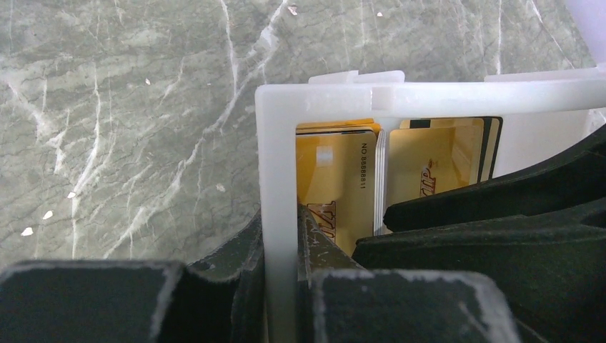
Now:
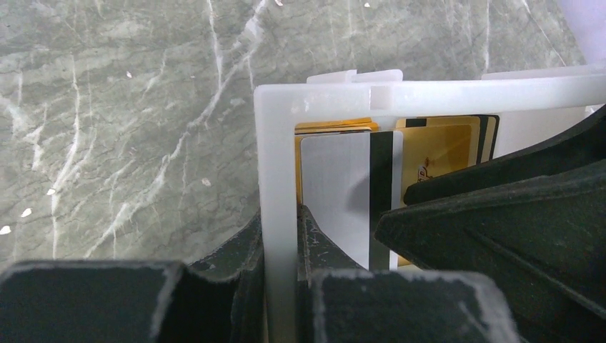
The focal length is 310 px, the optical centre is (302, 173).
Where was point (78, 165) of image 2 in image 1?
[98, 169]
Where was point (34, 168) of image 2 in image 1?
[56, 171]
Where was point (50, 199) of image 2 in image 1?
[70, 202]
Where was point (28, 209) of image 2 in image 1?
[50, 212]
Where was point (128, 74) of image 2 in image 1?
[147, 81]
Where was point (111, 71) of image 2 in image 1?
[130, 78]
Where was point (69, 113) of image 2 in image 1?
[90, 118]
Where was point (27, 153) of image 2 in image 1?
[50, 157]
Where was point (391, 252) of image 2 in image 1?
hidden
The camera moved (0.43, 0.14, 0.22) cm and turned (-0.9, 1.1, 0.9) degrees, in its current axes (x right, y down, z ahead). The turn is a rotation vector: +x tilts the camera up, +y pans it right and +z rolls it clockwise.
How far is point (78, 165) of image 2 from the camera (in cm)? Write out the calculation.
Match in image 1: (98, 169)
Lens distortion: small
Corrected for the turn = (98, 169) rotated by (0.9, -1.1, -0.9) degrees = (89, 167)
Disparity in x = 89 - 78 = 11 px
Pixels from centre = 89 - 302 = -213 px
Depth = (focal length * move right - pixels from centre * move ahead) / disparity = (310 * 0.43 - (-213) * 0.22) / 11 = (133.3 - (-46.86)) / 11 = 180.16 / 11 = 16.4 cm
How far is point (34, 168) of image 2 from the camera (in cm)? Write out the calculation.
Match in image 1: (56, 171)
Lens distortion: small
Corrected for the turn = (56, 171) rotated by (0.9, -1.1, -0.9) degrees = (46, 170)
Disparity in x = 46 - 34 = 12 px
Pixels from centre = 46 - 302 = -256 px
Depth = (focal length * move right - pixels from centre * move ahead) / disparity = (310 * 0.43 - (-256) * 0.22) / 12 = (133.3 - (-56.32)) / 12 = 189.62 / 12 = 15.8 cm
